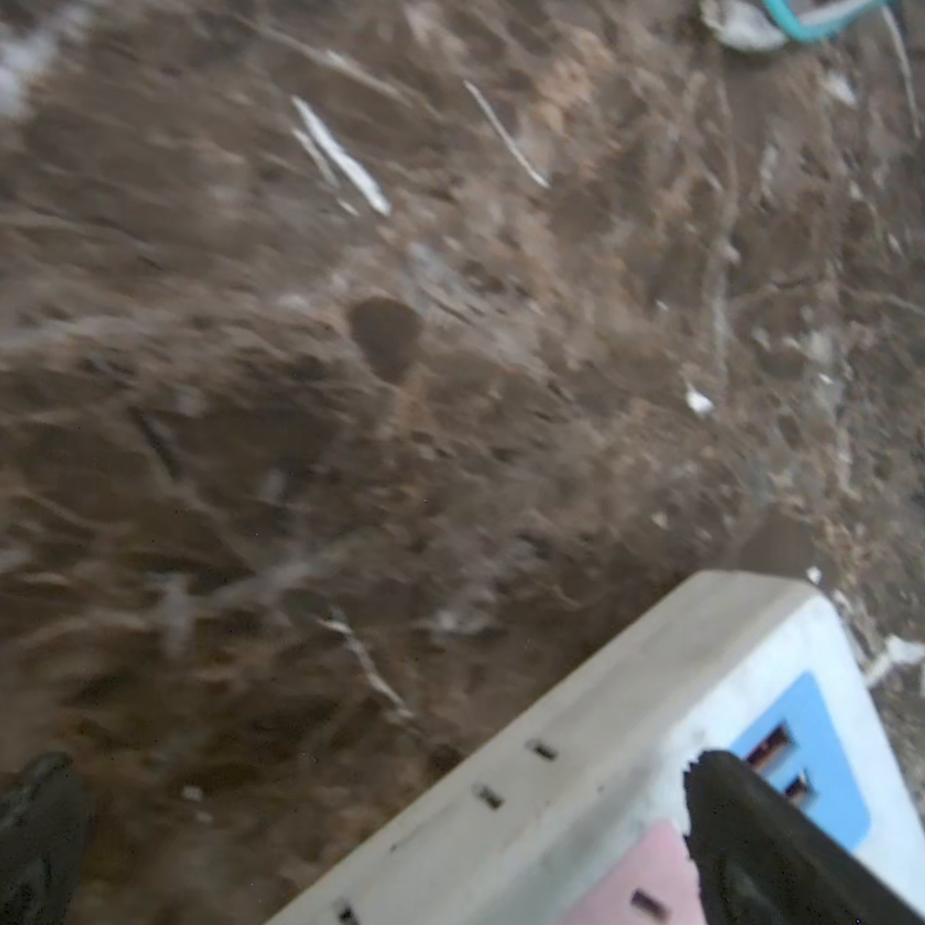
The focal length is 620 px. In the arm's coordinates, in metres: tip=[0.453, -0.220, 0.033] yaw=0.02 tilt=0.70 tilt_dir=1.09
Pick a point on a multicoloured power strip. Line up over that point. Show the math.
Multicoloured power strip: at (527, 882)
Where the gripper would land: (332, 753)
Gap right in the image ≈ 0.022 m
Gap up in the image ≈ -0.011 m
Image right, in the arm's axes = (cos(yaw), sin(yaw)) = (cos(0.02), sin(0.02)) = (1.000, 0.020)
Image up, in the arm's axes = (-sin(yaw), cos(yaw)) = (-0.020, 1.000)
Move = gap right × image right + gap up × image up = 0.022 × (1.000, 0.020) + (-0.011) × (-0.020, 1.000) = (0.022, -0.011) m
Goal = tip + move = (0.453, -0.220) + (0.022, -0.011) = (0.475, -0.231) m
Distance to move = √(0.022² + (-0.011)²) = 0.025 m
Lined up before the move (within 0.02 m)? 0.025 ≥ 0.02, so no
